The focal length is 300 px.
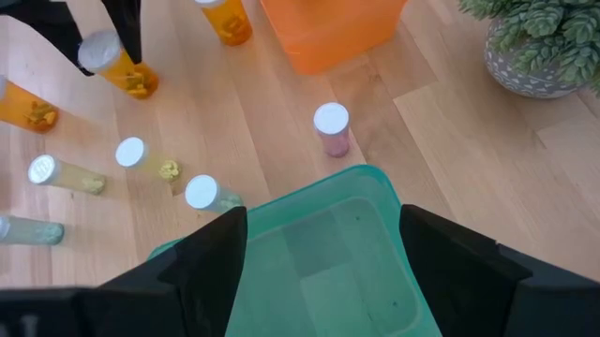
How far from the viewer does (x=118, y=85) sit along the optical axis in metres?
0.319

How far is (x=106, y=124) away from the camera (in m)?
0.347

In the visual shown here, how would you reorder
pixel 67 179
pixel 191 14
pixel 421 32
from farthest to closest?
pixel 191 14
pixel 421 32
pixel 67 179

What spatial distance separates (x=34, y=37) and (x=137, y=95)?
0.226m

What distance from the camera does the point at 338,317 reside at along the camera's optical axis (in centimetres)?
24.4

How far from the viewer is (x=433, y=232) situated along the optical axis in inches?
3.31

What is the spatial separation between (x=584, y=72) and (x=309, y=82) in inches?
8.34

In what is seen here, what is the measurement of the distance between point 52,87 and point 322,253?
395 millimetres

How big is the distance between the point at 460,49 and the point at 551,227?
0.587ft

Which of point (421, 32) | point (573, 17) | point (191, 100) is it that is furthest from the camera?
point (191, 100)

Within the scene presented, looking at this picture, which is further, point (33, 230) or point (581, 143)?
point (33, 230)

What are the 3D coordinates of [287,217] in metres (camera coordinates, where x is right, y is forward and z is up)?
(-0.011, 0.276, -0.045)

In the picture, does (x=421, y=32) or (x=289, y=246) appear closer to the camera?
(x=289, y=246)

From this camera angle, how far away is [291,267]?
10.36 inches

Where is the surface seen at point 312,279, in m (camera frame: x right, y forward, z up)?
(0.011, 0.257, -0.094)

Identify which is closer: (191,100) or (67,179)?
(67,179)

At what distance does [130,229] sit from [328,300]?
0.205 metres

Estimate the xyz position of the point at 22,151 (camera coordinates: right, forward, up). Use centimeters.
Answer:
(-32.9, 35.7, 2.0)

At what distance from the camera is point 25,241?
0.281 metres

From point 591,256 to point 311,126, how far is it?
0.244 metres

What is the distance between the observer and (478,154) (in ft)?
0.864

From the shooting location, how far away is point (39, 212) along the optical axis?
0.327 metres

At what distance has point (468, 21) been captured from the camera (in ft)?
0.999
